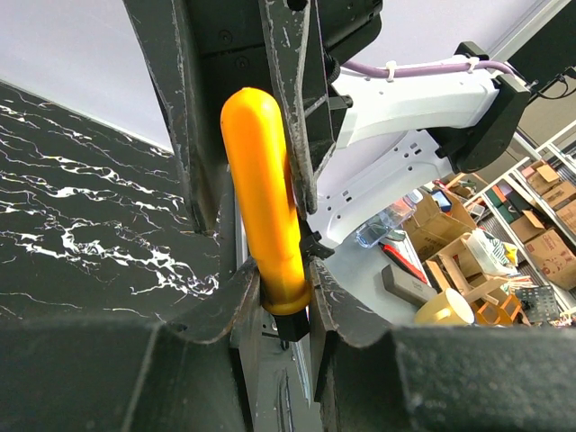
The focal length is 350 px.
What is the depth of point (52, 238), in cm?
42.3
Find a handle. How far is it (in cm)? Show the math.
Position in the image: (265, 199)
Edges: (239, 206), (292, 196)
Span in the image = √((292 - 239)² + (206 - 196)²) = 54 px
Physical span ≈ 1.6 cm
Depth = focal length × physical span / span in the image = 350 × 1.6 / 54 = 10.4 cm
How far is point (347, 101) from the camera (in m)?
0.301
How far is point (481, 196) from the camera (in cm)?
384.1
